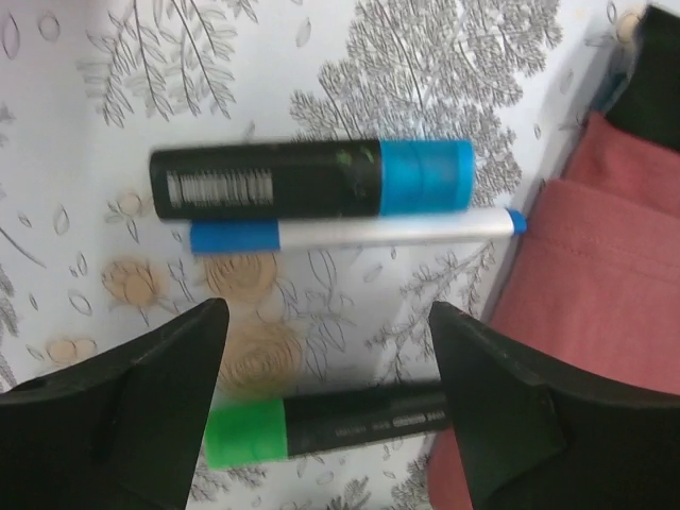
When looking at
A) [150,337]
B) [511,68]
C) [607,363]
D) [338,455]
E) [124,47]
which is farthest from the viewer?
[338,455]

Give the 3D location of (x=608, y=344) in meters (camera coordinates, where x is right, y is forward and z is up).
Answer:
(0.110, 0.164, -0.034)

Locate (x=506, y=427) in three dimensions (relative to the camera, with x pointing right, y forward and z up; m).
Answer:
(0.037, 0.087, -0.036)

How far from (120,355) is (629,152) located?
0.534 ft

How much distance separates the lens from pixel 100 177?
0.137 m

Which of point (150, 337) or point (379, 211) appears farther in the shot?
point (379, 211)

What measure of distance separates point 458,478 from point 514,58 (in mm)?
172

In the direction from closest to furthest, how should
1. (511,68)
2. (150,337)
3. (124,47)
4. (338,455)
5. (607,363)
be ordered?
(150,337)
(124,47)
(511,68)
(607,363)
(338,455)

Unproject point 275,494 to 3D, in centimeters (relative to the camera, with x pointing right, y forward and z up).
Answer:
(-2.7, 19.6, -11.2)

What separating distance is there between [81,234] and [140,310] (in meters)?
0.034

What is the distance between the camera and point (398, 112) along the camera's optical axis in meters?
0.145

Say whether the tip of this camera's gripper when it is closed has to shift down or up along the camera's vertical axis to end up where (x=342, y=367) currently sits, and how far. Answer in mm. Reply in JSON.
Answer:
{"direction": "down", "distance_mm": 28}

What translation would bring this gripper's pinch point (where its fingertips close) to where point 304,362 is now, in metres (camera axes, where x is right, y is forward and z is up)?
(-0.010, 0.025, -0.025)

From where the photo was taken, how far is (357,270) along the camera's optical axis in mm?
163

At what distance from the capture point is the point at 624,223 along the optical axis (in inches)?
5.58

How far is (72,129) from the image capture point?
5.15 inches

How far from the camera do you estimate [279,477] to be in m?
0.193

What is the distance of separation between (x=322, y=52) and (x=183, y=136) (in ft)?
0.174

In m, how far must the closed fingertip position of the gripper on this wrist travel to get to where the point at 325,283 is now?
0.016

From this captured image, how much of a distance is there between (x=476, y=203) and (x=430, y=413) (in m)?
0.091

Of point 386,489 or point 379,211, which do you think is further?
point 386,489

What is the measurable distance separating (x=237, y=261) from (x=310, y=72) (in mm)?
71

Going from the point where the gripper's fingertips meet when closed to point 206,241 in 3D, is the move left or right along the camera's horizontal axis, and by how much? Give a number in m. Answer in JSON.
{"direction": "left", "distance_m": 0.040}

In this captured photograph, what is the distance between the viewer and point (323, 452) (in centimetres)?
17.3

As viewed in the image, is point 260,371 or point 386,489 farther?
point 386,489

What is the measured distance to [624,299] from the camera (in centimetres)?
15.6

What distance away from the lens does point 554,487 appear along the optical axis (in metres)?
0.071
